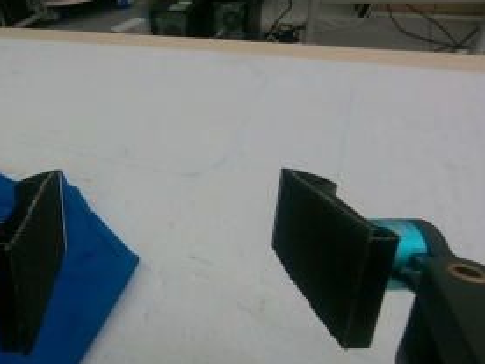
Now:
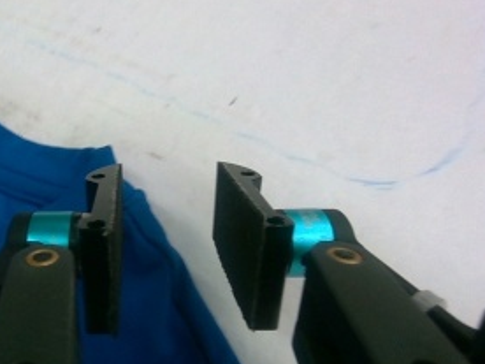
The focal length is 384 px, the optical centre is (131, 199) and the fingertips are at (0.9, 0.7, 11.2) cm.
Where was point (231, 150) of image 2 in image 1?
[124, 173]
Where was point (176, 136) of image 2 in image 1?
[97, 170]
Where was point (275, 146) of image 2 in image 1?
[145, 168]
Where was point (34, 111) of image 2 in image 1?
[22, 171]
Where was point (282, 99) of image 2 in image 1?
[148, 148]
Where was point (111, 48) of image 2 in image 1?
[62, 138]
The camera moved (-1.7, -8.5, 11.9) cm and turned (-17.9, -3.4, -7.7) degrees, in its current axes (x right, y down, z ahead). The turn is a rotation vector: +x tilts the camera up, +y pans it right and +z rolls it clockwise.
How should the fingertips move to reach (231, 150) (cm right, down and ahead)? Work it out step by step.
Match in image 1: (124, 173)
Lens distortion: small
Corrected for the turn = (124, 173) rotated by (17.9, 3.4, 7.7) degrees = (160, 47)
Shift in y = 47 - 150 = -103 px
Pixels from centre = 47 - 199 = -152 px
Depth = (focal length * move down - pixels from centre * move ahead) / shift = (384 * (-8.5) - (-152) * 11.9) / (-103) = (-3264 - (-1808.8)) / (-103) = -1455.2 / (-103) = 14.1 cm
Right of the camera = (x - centre x) * depth / focal length = (231 - 131) * 14.1 / 384 = 3.7 cm
Down from the camera = (y - centre y) * depth / focal length = (150 - 199) * 14.1 / 384 = -1.8 cm
Offset = (right, down, depth) - fingertips = (3.7, -1.8, 14.1) - (0.9, 0.7, 11.2) = (2.8, -2.5, 2.9) cm
Is that point where the fingertips would close? no
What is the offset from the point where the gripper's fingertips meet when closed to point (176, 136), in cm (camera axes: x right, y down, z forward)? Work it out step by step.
Match in image 1: (97, 170)
Lens distortion: small
Corrected for the turn = (97, 170) rotated by (17.9, 3.4, 7.7) degrees = (131, 40)
Shift in y = 40 - 136 = -96 px
Pixels from centre = 40 - 199 = -159 px
Depth = (focal length * move down - pixels from centre * move ahead) / shift = (384 * (-8.5) - (-159) * 11.9) / (-96) = (-3264 - (-1892.1)) / (-96) = -1371.9 / (-96) = 14.3 cm
Right of the camera = (x - centre x) * depth / focal length = (176 - 131) * 14.3 / 384 = 1.7 cm
Down from the camera = (y - centre y) * depth / focal length = (136 - 199) * 14.3 / 384 = -2.3 cm
Offset = (right, down, depth) - fingertips = (1.7, -2.3, 14.3) - (0.9, 0.7, 11.2) = (0.8, -3.0, 3.1) cm
Is that point where the fingertips would close? no
